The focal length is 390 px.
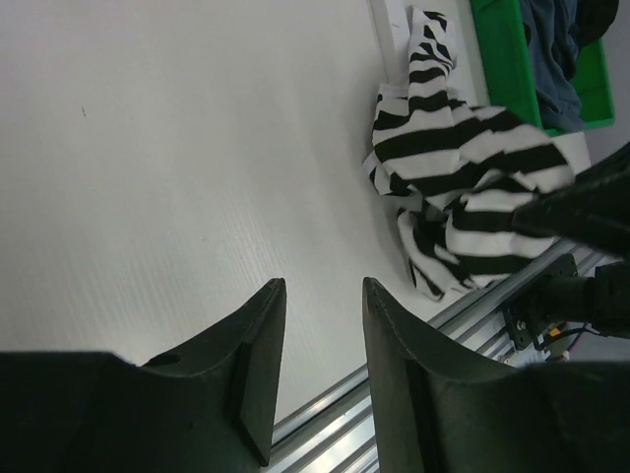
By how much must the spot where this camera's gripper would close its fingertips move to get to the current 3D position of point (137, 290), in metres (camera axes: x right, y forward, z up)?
(-0.130, 0.120, -0.018)

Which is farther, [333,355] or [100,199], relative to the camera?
[333,355]

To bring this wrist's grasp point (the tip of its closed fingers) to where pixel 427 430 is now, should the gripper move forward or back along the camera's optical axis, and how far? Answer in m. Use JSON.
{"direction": "back", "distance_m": 0.093}

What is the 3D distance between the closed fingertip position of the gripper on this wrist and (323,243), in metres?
0.21

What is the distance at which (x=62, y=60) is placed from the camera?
25.4cm

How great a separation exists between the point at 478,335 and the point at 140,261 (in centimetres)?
39.8

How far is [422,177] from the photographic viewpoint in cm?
31.6

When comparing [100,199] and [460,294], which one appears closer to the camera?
[100,199]

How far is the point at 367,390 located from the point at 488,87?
42.3cm

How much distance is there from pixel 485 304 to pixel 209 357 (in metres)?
0.48

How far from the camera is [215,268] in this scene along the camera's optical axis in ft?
0.99

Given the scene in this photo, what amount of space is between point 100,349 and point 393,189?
0.27 m

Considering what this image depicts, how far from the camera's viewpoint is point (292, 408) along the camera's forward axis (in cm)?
33.0

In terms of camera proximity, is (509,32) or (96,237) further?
(509,32)

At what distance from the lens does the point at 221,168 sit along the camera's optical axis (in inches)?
12.16

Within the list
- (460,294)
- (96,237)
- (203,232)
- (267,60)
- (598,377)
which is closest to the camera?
(598,377)

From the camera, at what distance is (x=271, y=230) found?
0.33 meters

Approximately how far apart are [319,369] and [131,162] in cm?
23.0

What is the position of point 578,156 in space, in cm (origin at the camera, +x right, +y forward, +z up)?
(44.4, 65.4, 13.9)

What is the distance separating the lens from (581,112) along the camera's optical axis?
2.022 feet

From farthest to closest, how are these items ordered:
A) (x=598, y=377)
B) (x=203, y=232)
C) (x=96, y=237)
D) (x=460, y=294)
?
(x=460, y=294) > (x=203, y=232) > (x=96, y=237) > (x=598, y=377)

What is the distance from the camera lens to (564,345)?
1.913ft

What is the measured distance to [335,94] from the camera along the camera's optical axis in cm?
37.6

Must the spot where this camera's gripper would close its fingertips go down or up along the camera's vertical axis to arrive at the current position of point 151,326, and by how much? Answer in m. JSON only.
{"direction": "down", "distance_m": 0.045}

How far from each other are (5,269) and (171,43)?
0.641ft

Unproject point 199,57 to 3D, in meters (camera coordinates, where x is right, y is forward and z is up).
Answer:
(-0.096, 0.304, 0.143)

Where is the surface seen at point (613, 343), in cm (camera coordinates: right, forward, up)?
(52.2, 67.6, -18.9)
